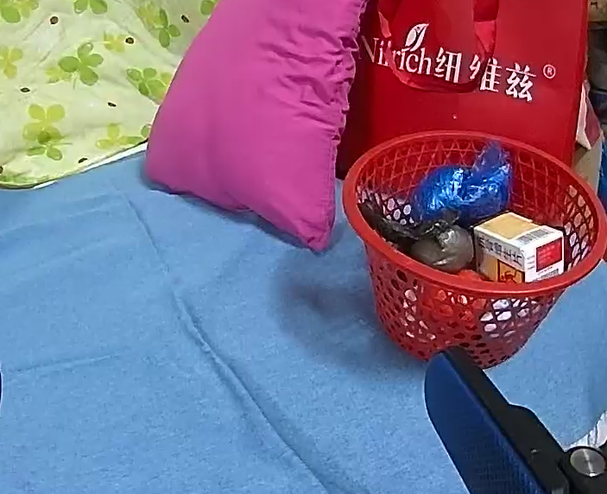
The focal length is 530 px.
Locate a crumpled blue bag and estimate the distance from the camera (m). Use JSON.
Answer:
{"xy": [465, 184], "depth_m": 0.472}

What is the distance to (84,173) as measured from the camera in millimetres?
897

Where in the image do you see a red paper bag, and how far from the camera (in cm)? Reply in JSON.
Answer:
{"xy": [478, 50], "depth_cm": 53.1}

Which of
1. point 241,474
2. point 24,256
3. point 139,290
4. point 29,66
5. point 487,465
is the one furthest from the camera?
point 29,66

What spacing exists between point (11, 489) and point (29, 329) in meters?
0.222

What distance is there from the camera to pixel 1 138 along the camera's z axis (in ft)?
3.015

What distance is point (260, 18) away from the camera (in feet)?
2.103

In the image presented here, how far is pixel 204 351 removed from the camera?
19.48 inches

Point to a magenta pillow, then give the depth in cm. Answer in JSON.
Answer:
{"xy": [262, 102], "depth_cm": 60.8}

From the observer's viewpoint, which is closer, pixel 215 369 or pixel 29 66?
pixel 215 369

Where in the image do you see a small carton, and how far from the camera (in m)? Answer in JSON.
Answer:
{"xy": [521, 249], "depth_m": 0.403}

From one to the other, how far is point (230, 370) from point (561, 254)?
308 mm

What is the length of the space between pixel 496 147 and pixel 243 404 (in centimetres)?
33.2

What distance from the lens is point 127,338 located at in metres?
0.520

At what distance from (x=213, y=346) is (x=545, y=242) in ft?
1.035

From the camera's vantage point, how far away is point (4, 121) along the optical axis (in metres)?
0.924

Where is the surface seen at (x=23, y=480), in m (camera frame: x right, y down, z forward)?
(-0.228, 0.207, 0.377)

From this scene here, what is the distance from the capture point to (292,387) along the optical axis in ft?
1.501

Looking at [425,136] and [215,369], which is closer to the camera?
[215,369]

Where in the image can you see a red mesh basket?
(474, 300)

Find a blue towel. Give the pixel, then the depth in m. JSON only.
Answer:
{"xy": [124, 344], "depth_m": 0.513}

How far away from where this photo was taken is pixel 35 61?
99.4cm

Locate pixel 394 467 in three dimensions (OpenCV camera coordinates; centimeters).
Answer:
(7.8, 17.7, 40.0)
